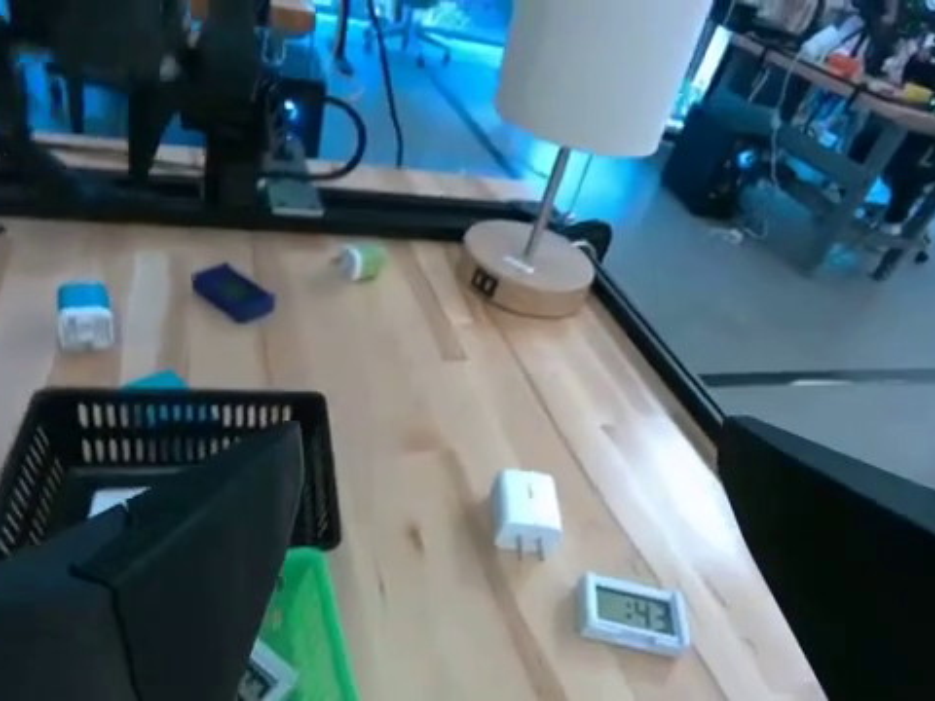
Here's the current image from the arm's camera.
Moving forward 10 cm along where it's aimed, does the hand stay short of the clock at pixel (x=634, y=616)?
Yes.
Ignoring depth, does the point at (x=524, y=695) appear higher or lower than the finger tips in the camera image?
Lower.
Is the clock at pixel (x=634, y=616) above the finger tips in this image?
No.
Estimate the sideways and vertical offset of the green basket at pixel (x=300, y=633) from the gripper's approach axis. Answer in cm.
Left by 9.1 cm / down by 17.9 cm.
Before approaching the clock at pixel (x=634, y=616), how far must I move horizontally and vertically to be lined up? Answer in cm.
Right by 8.5 cm / down by 21.8 cm.
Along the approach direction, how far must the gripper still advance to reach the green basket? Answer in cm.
14.0 cm.
